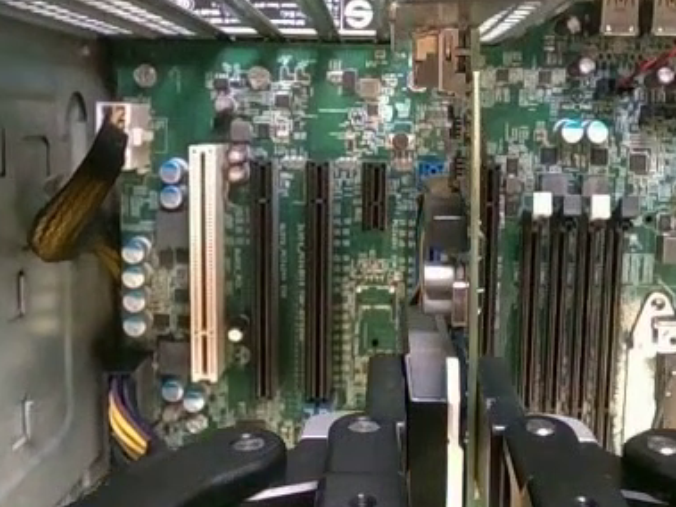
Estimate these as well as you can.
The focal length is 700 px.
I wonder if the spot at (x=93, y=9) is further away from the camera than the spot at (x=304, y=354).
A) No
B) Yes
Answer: A)
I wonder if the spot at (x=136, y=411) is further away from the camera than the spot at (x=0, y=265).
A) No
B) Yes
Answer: B)
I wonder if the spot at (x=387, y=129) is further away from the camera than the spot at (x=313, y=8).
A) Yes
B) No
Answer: A)
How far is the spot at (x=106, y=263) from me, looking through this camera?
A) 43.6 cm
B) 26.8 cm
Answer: B)
